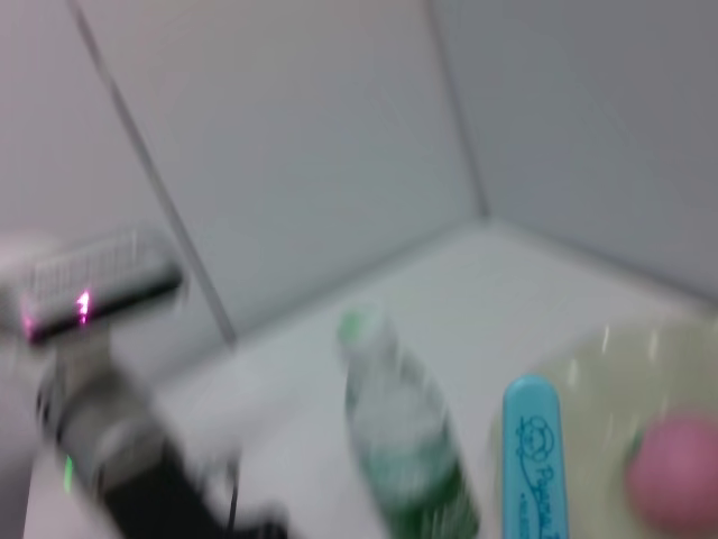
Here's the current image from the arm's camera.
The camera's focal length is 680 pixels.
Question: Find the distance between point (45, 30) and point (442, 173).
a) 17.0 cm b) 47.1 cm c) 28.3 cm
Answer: b)

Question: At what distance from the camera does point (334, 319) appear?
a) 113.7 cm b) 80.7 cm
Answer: b)

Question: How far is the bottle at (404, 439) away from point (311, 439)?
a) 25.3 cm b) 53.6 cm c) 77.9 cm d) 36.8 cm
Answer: a)

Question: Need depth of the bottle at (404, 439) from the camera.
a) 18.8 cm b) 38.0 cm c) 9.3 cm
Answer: b)

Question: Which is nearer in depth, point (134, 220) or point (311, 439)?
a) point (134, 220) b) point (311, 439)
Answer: b)

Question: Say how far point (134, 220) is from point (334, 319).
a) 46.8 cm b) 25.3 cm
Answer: b)

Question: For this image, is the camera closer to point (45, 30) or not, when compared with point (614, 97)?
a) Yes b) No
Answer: b)

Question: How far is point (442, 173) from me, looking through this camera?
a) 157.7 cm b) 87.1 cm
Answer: b)

